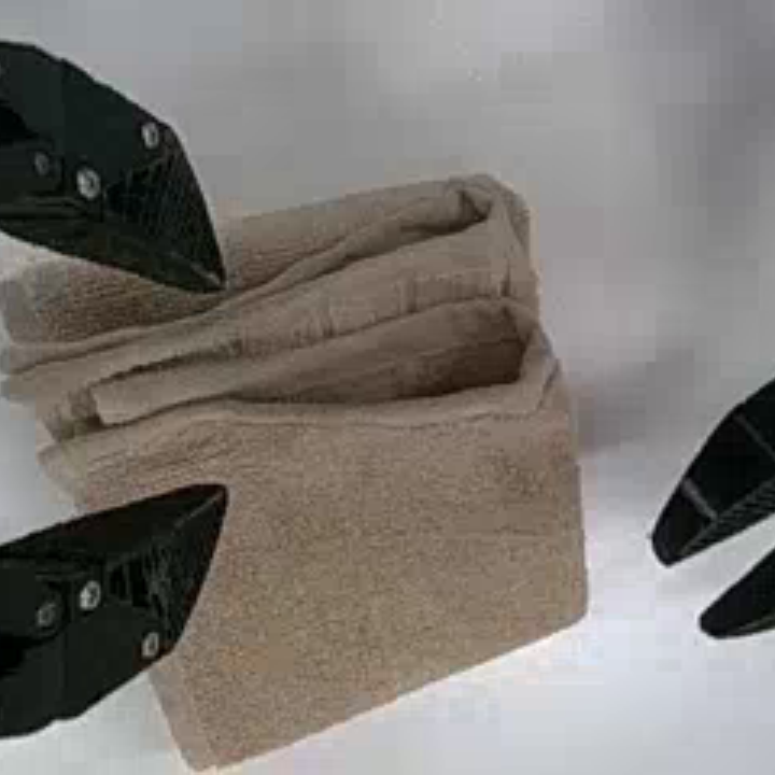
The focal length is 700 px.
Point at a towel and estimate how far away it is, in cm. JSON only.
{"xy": [389, 534], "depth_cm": 26.4}
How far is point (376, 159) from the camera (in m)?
0.258
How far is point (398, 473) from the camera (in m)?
0.256
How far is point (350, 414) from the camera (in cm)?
24.2
